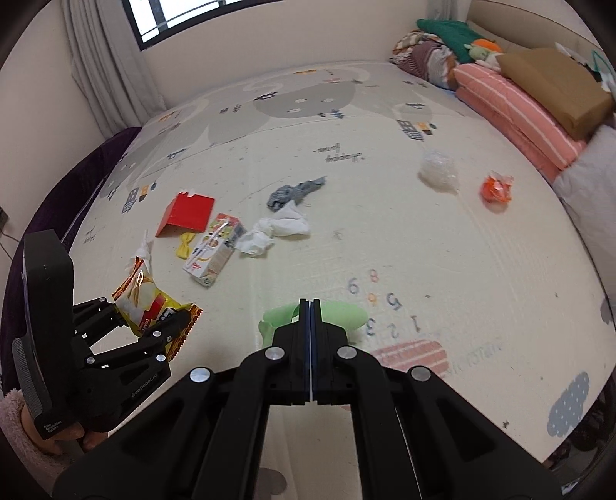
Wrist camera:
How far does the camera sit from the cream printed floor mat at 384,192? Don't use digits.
Four hundred twenty-five millimetres
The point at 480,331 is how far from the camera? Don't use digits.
Two hundred sixty millimetres
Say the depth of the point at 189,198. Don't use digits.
Four hundred fifty-two millimetres
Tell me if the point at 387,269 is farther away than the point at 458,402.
Yep
